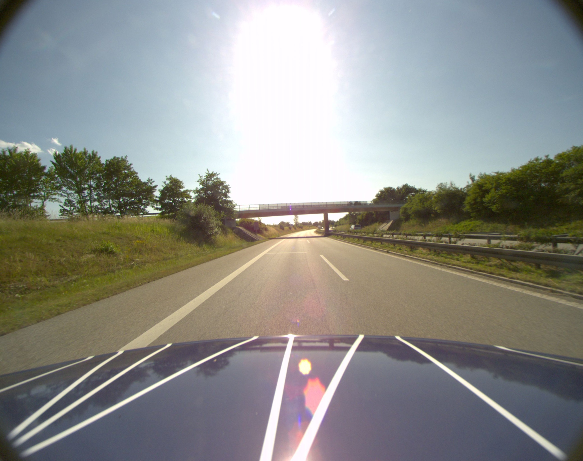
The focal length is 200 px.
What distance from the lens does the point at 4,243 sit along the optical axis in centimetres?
788

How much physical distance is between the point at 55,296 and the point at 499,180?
3830cm

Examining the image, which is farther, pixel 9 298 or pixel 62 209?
pixel 62 209

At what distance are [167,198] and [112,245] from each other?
2391cm

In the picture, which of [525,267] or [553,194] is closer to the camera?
[525,267]

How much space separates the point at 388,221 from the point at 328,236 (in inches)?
1231

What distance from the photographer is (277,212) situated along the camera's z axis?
45.3 meters

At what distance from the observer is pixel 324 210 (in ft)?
163

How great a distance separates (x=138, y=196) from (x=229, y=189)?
45.1 ft

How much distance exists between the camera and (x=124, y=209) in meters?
30.3

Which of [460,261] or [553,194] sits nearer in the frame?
[460,261]

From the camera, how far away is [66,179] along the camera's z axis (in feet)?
92.2

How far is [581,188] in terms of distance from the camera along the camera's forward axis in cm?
1740

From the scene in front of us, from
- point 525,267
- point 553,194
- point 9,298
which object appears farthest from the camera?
point 553,194

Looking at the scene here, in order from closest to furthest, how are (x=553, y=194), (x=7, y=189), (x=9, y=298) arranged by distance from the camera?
(x=9, y=298), (x=553, y=194), (x=7, y=189)

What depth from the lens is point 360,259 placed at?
1064cm

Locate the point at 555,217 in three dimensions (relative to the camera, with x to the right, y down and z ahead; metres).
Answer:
(24.48, -1.45, 19.05)

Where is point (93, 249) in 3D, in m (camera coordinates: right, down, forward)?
(-10.07, 0.85, 10.33)

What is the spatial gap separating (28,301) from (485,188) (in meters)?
38.8

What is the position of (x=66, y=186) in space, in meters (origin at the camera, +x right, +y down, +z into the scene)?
(-31.02, -6.27, 28.11)

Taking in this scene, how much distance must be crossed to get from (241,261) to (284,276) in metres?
4.34

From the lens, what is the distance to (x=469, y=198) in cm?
3071

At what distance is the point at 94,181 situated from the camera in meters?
30.7
